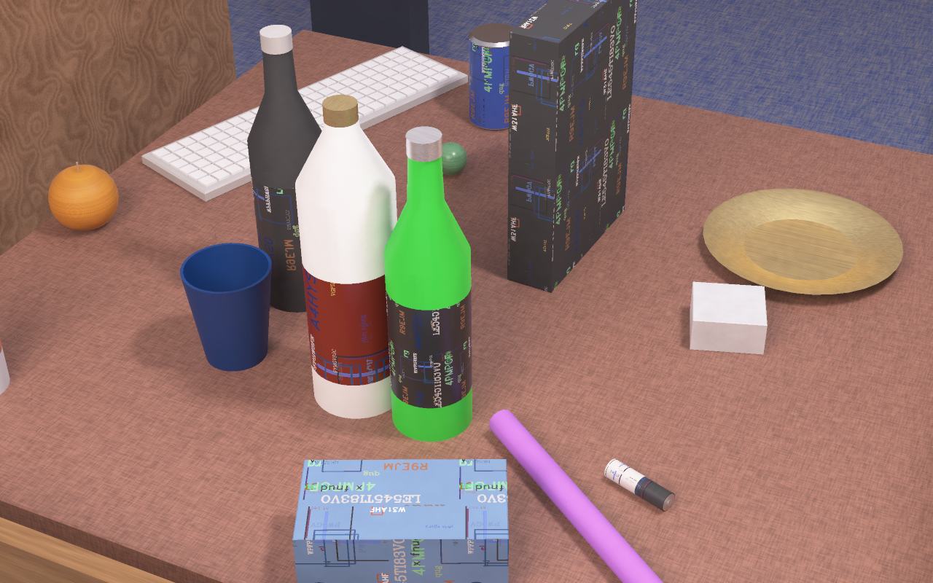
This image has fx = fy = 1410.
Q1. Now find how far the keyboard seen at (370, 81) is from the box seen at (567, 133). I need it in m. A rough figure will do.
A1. 0.5 m

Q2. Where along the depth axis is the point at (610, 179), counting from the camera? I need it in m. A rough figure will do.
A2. 1.6 m

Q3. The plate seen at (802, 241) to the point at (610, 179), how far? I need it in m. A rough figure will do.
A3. 0.2 m

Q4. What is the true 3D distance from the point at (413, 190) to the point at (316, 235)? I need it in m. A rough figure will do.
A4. 0.1 m

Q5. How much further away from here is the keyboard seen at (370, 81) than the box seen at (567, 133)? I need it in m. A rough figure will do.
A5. 0.5 m

